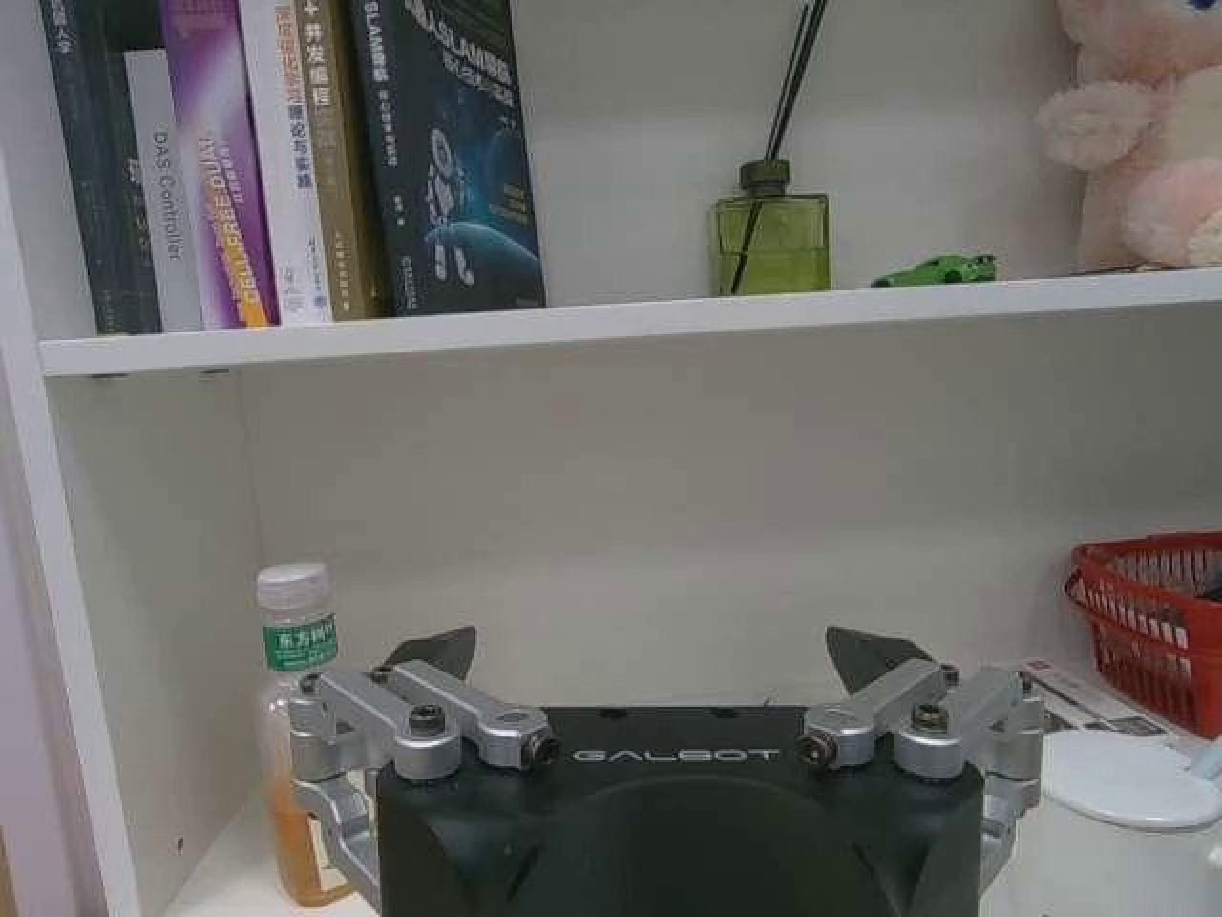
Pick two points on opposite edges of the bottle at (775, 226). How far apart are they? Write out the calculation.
Physical size ~ 9.0 cm
Edge pixels: (715, 229), (828, 224)
Size in pixels = sqrt((828 - 715)**2 + (229 - 224)**2) = 113 px
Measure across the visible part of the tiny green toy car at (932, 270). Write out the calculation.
Physical size ~ 6.3 cm
Edge pixels: (890, 273), (994, 267)
Size in pixels = sqrt((994 - 890)**2 + (273 - 267)**2) = 104 px
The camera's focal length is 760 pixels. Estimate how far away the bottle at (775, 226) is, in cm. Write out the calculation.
Depth = focal length * physical size / size in pixels = 760 * 9.0 / 113 = 60.5 cm
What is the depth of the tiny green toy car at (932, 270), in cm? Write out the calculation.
Depth = focal length * physical size / size in pixels = 760 * 6.3 / 104 = 46.0 cm
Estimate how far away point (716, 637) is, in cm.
68.8
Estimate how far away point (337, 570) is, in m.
0.654
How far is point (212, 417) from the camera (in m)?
0.573
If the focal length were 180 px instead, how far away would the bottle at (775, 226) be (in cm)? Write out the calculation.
Depth = focal length * physical size / size in pixels = 180 * 9.0 / 113 = 14.3 cm
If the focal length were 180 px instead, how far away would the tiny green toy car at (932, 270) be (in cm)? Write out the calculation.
Depth = focal length * physical size / size in pixels = 180 * 6.3 / 104 = 10.9 cm
